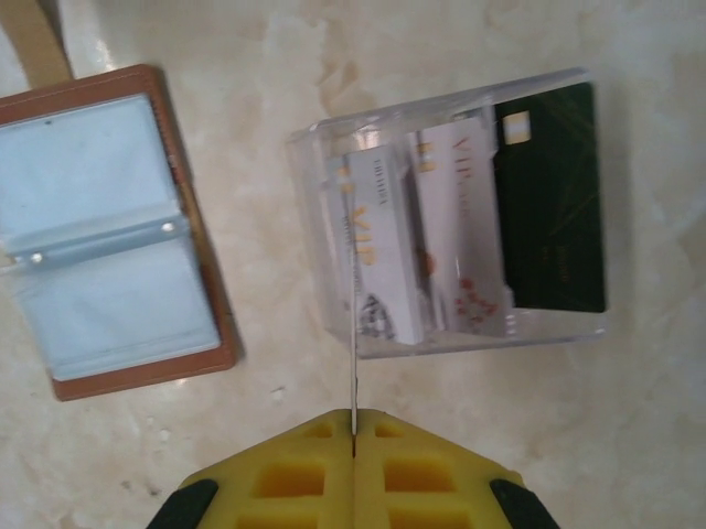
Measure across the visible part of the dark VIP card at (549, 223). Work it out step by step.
Physical size ≈ 8.3 cm
Endpoints: (542, 94), (555, 309)
Size in the image = √((555 - 542)² + (309 - 94)²) = 215 px
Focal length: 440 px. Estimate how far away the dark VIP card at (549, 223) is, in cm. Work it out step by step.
Distance from the camera = focal length × physical size / size in the image = 440 × 8.3 / 215 = 17.0 cm
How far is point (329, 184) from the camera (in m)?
0.203
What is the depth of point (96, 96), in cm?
20.6
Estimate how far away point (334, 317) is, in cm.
23.6
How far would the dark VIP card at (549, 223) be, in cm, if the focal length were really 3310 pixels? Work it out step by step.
Distance from the camera = focal length × physical size / size in the image = 3310 × 8.3 / 215 = 127.8 cm
